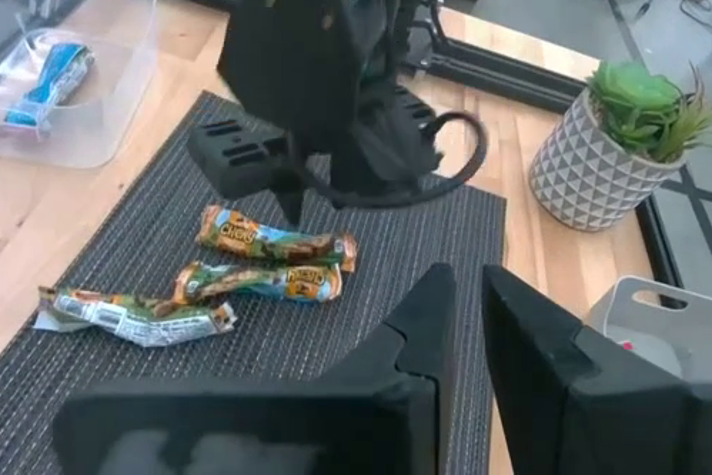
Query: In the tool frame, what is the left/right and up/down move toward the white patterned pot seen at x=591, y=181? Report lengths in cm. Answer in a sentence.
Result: The gripper should go 17.6 cm to the right and 8.3 cm down.
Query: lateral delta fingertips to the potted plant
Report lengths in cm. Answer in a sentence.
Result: It comes to 20.2 cm to the right.
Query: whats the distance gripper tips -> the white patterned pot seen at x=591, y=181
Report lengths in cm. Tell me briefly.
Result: About 42.6 cm straight-line.
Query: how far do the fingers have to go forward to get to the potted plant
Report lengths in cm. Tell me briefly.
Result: 36.6 cm from the fingertips.
